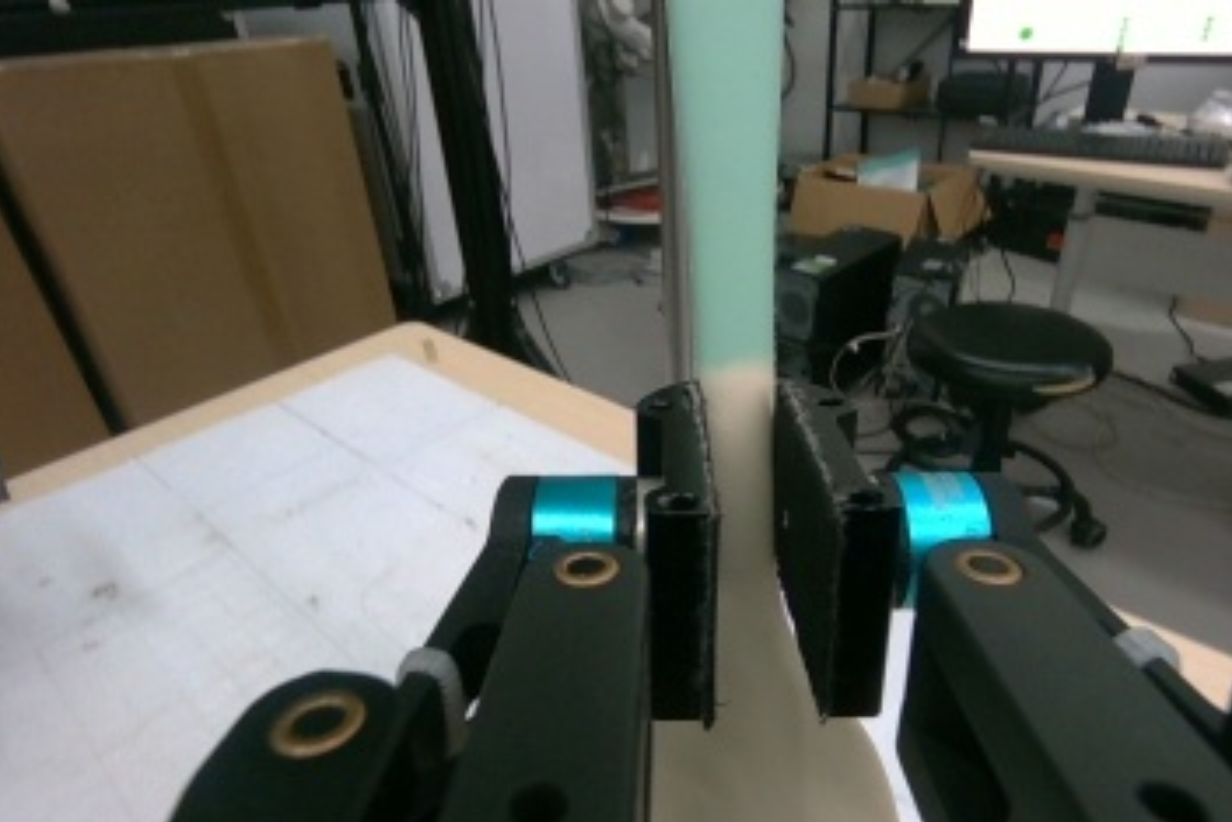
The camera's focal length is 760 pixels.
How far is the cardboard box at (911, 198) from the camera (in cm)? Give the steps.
True size: about 71.0 cm
Opposite edges: (797, 194), (982, 201)
Size in the image = sqrt((982 - 797)^2 + (201 - 194)^2) = 185 px
Distance from the camera = focal length * true size / size in the image = 760 * 71.0 / 185 = 291.7 cm
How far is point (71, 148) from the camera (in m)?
1.578
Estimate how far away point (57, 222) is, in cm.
158.8
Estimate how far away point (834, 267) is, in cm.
181.4
